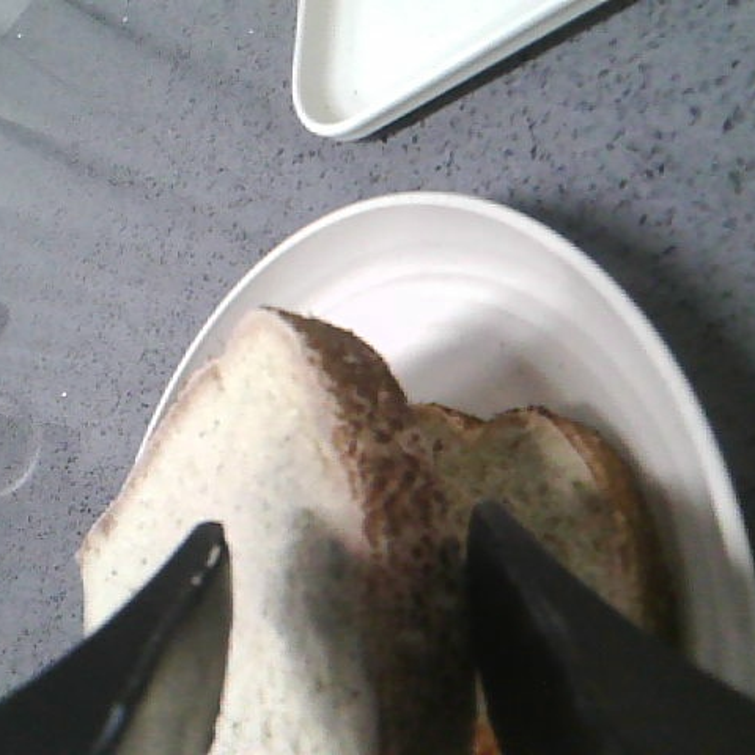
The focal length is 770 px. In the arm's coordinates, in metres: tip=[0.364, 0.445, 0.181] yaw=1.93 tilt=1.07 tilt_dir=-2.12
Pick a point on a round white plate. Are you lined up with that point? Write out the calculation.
Round white plate: pixel (489, 315)
Where the gripper would land, going straight down: (359, 572)
Offset right in the image: about -0.009 m (measured parallel to the ground, though from here the point appears right of the landing spot)
Offset up in the image: about 0.062 m
Image right, in the arm's axes = (cos(yaw), sin(yaw)) = (cos(1.93), sin(1.93)) = (-0.352, 0.936)
Image up, in the arm's axes = (-sin(yaw), cos(yaw)) = (-0.936, -0.352)
Move = offset right * image right + offset up * image up = -0.009 * (-0.352, 0.936) + 0.062 * (-0.936, -0.352) = (-0.055, -0.030) m
Goal = tip + move = (0.364, 0.445) + (-0.055, -0.030) = (0.309, 0.415) m
Length of the move = sqrt((-0.055)^2 + (-0.030)^2) = 0.063 m
Lined up (within 0.02 m)? 0.063 >= 0.02, so no
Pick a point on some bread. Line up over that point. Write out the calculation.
Bread: pixel (290, 444)
Where the gripper would land, going straight down: (359, 572)
Offset right in the image: about -0.020 m
Offset up in the image: about 0.024 m
Image right, in the arm's axes = (cos(yaw), sin(yaw)) = (cos(1.93), sin(1.93)) = (-0.352, 0.936)
Image up, in the arm's axes = (-sin(yaw), cos(yaw)) = (-0.936, -0.352)
Move = offset right * image right + offset up * image up = -0.020 * (-0.352, 0.936) + 0.024 * (-0.936, -0.352) = (-0.015, -0.027) m
Goal = tip + move = (0.364, 0.445) + (-0.015, -0.027) = (0.349, 0.418) m
Length of the move = sqrt((-0.015)^2 + (-0.027)^2) = 0.031 m
Lined up already (within 0.02 m)? 0.031 >= 0.02, so no
